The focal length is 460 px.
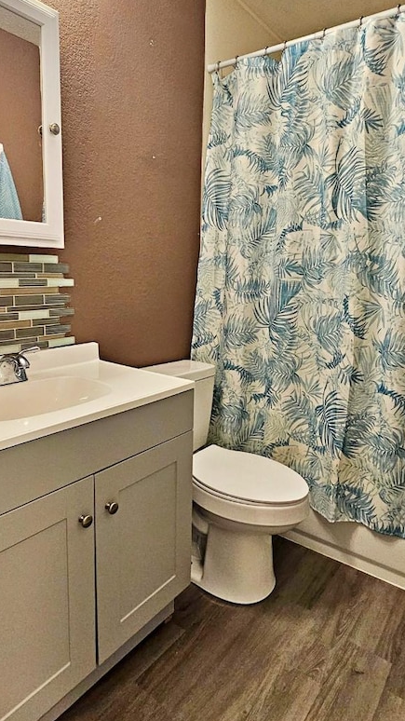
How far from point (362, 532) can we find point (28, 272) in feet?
5.13

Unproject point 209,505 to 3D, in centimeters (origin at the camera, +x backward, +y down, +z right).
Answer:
(-163, 49, 2)

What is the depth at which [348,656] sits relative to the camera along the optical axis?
150 cm

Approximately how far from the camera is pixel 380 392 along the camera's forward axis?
1.68 metres

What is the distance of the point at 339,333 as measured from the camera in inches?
68.2

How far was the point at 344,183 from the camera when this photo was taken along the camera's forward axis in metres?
1.65

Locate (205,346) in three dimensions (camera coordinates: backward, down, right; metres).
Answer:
(-2.08, -0.07, 0.01)

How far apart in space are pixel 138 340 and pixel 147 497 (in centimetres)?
70

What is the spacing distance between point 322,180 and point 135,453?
1.19 m

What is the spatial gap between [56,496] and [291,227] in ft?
4.30

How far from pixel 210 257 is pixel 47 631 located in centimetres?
145

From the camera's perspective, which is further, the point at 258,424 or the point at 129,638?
the point at 258,424

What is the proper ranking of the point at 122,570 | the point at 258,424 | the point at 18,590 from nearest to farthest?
the point at 18,590, the point at 122,570, the point at 258,424

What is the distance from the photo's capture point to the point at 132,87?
1.64 m

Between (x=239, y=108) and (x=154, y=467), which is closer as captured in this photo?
(x=154, y=467)

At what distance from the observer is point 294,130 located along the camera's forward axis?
5.74ft

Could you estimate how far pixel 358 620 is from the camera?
5.41ft

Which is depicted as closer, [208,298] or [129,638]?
[129,638]

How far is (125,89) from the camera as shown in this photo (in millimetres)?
1611

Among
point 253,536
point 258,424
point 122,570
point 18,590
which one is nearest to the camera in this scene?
point 18,590

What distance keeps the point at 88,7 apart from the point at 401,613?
2311mm

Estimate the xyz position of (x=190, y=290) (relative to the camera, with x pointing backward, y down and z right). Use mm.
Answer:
(-2081, -322, -54)

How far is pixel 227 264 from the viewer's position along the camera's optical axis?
2.00 m
